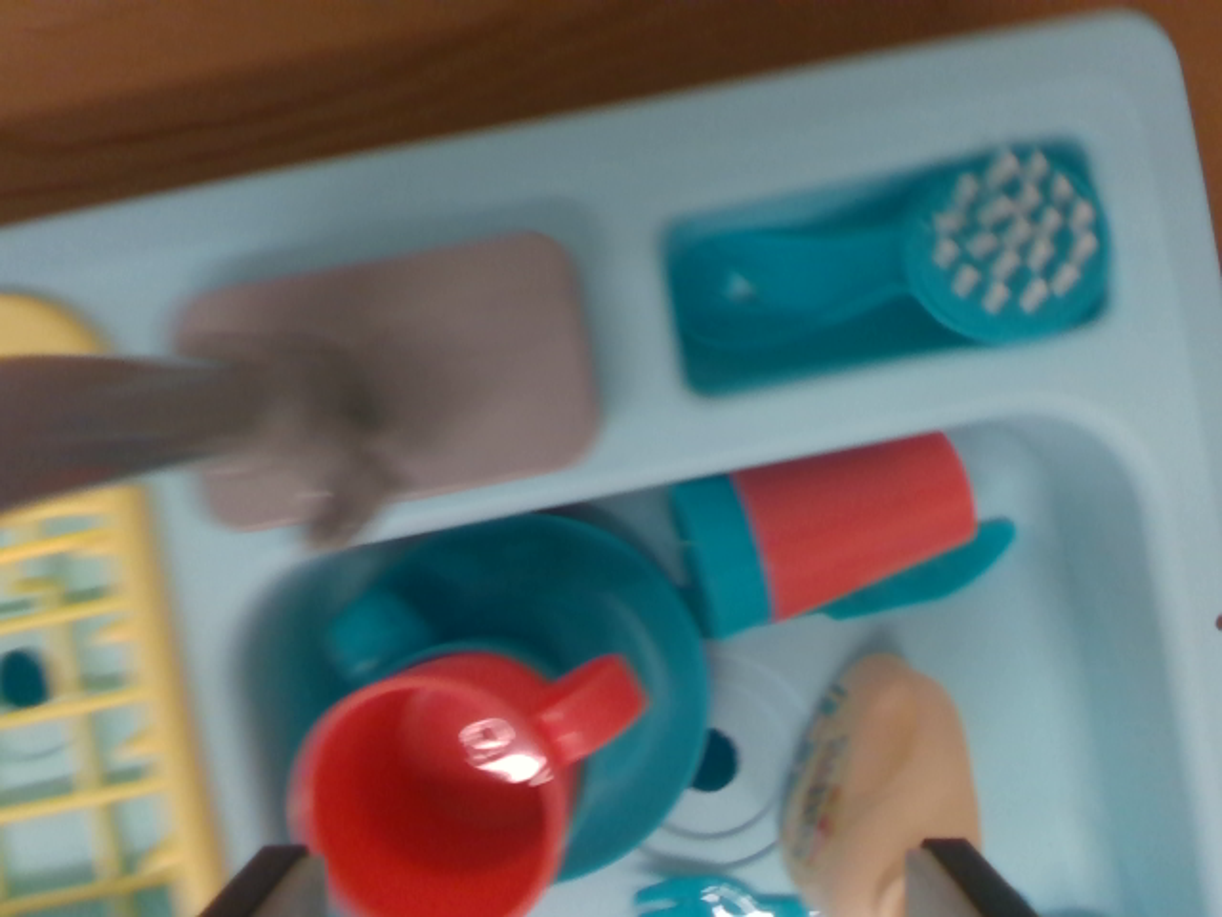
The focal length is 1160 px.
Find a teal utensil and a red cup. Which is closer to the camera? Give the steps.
Teal utensil: at (999, 247), depth ≈ 23.7 cm
Red cup: at (434, 782), depth ≈ 28.5 cm
Depths: 23.7 < 28.5
Answer: teal utensil
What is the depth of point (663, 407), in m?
0.247
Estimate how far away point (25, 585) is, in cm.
30.7
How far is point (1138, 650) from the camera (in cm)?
26.7
